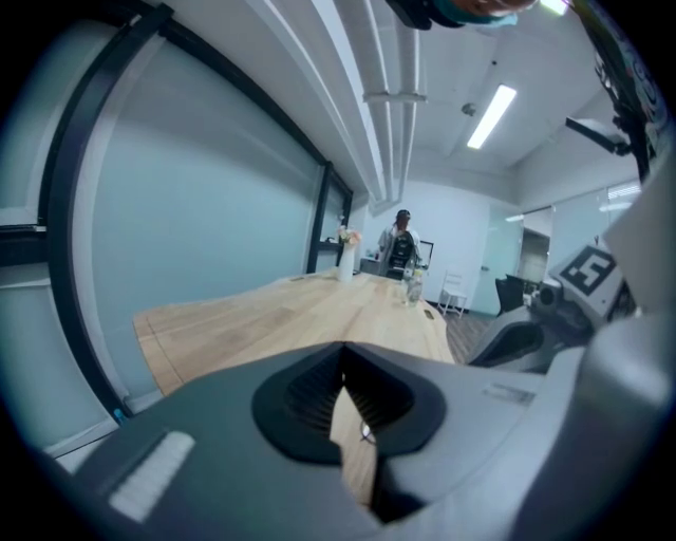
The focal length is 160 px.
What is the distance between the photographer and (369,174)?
2099 millimetres

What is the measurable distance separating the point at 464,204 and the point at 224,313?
397.2 centimetres

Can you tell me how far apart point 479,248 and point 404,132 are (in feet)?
9.427

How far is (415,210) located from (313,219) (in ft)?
8.021

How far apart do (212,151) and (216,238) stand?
1.452 feet

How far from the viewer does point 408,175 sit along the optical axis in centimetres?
304.9

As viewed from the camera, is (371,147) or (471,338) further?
(471,338)

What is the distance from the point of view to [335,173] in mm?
1698

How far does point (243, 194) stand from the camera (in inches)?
31.97

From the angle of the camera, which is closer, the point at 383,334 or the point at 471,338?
the point at 383,334

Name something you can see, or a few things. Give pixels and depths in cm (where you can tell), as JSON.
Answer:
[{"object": "glasses", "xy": [364, 431]}, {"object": "vase", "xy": [344, 259], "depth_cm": 97.2}, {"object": "bottle", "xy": [412, 285], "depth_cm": 71.9}, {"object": "person", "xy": [400, 241]}]

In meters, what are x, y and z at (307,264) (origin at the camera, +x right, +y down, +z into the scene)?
(-0.336, -0.009, 1.652)

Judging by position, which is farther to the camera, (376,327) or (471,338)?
(471,338)

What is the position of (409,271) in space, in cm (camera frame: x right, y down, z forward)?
(53.4, 4.3, 117.1)

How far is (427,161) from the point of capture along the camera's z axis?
9.480ft

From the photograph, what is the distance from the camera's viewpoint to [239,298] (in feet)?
1.594

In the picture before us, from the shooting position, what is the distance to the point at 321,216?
1.571 m

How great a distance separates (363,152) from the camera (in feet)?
5.128
